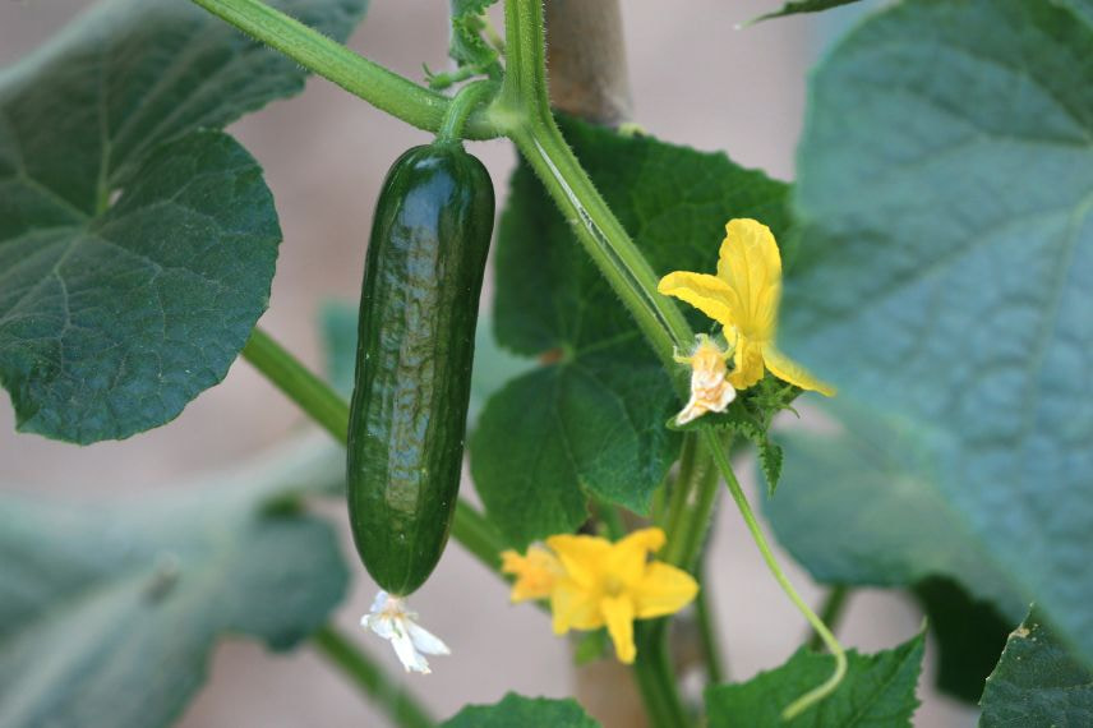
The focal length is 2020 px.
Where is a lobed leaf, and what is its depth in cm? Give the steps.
Position in the image: (844, 706)
Endpoints: (706, 706), (916, 678)
Apparent size = √((916 − 706)² + (706 − 678)²) = 212 px
Actual size ≈ 6.1 cm
Distance from the camera = focal length × actual size / apparent size = 2020 × 6.1 / 212 = 58.1 cm
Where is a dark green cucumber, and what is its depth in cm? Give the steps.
Position in the image: (416, 360)
Endpoints: (393, 594), (439, 142)
Apparent size = √((439 − 393)² + (594 − 142)²) = 454 px
Actual size ≈ 12.4 cm
Distance from the camera = focal length × actual size / apparent size = 2020 × 12.4 / 454 = 55.2 cm
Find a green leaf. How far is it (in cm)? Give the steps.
Position in the image: (594, 332)
Endpoints: (517, 543), (663, 144)
Apparent size = √((663 − 517)² + (543 − 144)²) = 425 px
Actual size ≈ 13.5 cm
Distance from the camera = focal length × actual size / apparent size = 2020 × 13.5 / 425 = 64.2 cm
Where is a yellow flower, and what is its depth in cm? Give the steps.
Position in the image: (745, 304)
Endpoints: (725, 225), (802, 388)
Apparent size = √((802 − 725)² + (388 − 225)²) = 180 px
Actual size ≈ 4.8 cm
Distance from the camera = focal length × actual size / apparent size = 2020 × 4.8 / 180 = 53.9 cm
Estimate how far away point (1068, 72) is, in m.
0.477
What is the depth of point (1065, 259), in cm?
46.1
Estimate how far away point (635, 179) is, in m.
0.644
